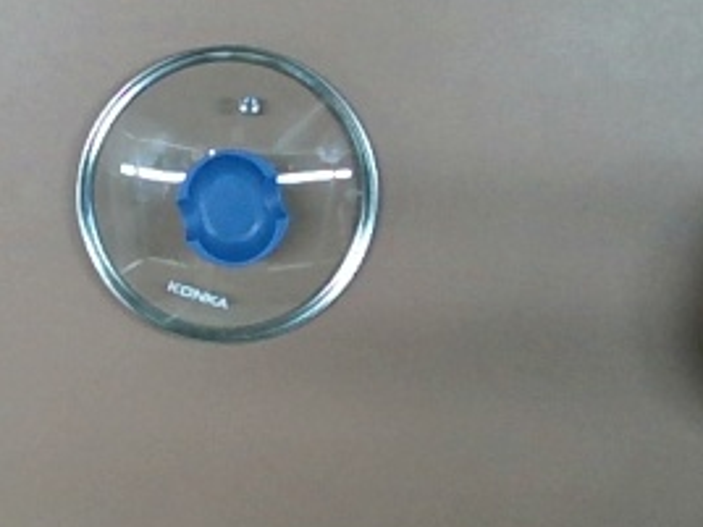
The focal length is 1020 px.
**Find the depth of the surface at (518, 302). Measure in centimetres.**
around 63.3 centimetres

**Find the depth of the surface at (518, 391). Measure in centimetres.**
around 64.2 centimetres

**Find the depth of the surface at (423, 127). Measure in centimetres.**
around 60.4 centimetres

**Find the depth of the surface at (266, 148). Measure in centimetres.**
around 58.6 centimetres

**Find the depth of the surface at (562, 200). Measure in centimetres.**
around 62.7 centimetres

**Find the depth of the surface at (441, 124). Measure in centimetres.**
around 60.6 centimetres

**how far away is the surface at (633, 156) from the camera in this shot
Measure in centimetres.**
around 63.0 centimetres

**How far is it from the surface at (441, 124) over to the surface at (423, 127)? Measure in centimetres.**
around 1.1 centimetres

